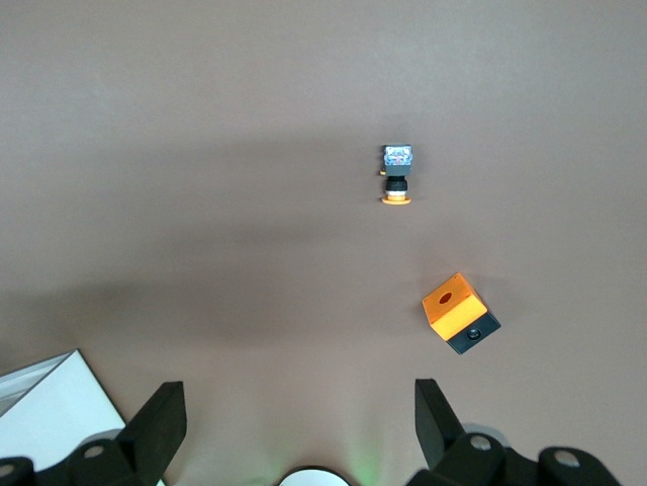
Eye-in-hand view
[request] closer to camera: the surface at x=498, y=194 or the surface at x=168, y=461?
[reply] The surface at x=168, y=461.
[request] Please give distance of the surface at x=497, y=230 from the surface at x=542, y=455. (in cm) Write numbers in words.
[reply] Fifty centimetres.
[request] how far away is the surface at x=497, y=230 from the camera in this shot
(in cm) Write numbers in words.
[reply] Fifty-five centimetres.
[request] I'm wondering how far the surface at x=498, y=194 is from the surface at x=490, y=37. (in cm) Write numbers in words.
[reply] Twenty centimetres.
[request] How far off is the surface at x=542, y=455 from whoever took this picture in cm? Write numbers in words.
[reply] Ten centimetres.
